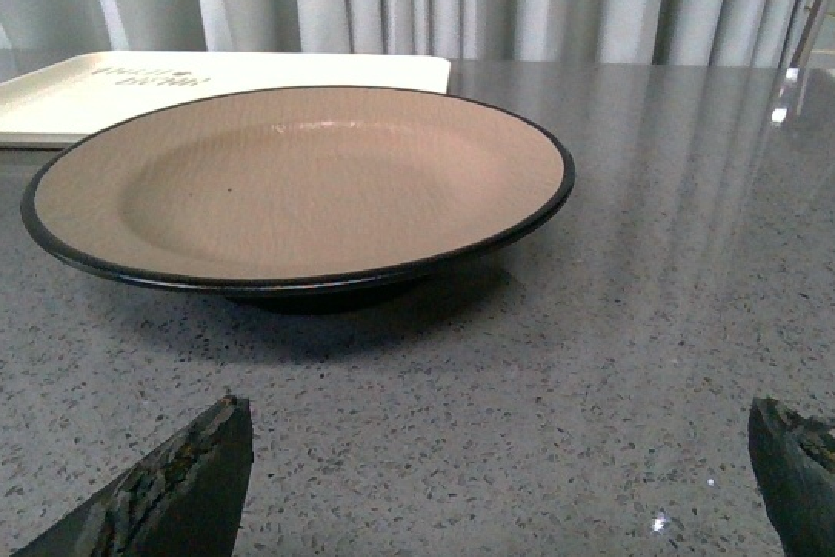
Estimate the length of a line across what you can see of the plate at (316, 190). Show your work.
Real size ≈ 21.1 cm
Opposite edges: (22, 211), (574, 171)
Size in pixels = √((574 - 22)² + (211 - 171)²) = 553 px
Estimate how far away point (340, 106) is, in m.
0.350
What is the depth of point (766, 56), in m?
0.681
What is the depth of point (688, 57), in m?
0.689
